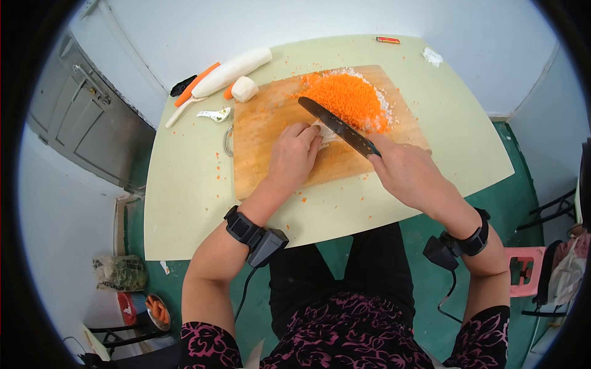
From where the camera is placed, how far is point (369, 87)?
0.327 metres

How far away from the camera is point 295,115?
36.2 centimetres

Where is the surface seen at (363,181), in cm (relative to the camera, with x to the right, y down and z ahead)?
(9.7, -0.7, 32.1)

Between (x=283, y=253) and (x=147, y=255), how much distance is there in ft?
1.244

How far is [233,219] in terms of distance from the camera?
0.859 ft

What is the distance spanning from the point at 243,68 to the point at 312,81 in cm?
20.1

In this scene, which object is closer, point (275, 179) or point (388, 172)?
point (388, 172)

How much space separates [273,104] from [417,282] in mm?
1153

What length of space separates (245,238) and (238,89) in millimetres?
303

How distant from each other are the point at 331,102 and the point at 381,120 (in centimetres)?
10.4

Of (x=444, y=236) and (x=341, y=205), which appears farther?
(x=341, y=205)

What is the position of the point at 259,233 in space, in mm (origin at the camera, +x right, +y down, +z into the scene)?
(-73, 73, 275)

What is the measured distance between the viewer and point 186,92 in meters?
0.435

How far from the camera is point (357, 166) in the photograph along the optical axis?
0.315 metres

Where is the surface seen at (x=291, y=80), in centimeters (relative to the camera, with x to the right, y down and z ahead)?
(-3.8, -24.8, 39.7)

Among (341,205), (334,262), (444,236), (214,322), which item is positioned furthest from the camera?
(334,262)

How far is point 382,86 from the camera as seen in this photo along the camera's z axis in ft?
1.207

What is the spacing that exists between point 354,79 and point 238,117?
26.3 cm

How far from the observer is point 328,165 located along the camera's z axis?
12.61 inches

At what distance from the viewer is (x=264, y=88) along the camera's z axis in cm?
40.1

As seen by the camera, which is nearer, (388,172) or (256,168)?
(388,172)

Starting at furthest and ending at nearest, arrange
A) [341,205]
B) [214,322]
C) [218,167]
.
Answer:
[218,167]
[341,205]
[214,322]

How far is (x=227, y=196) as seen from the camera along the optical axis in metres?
0.342
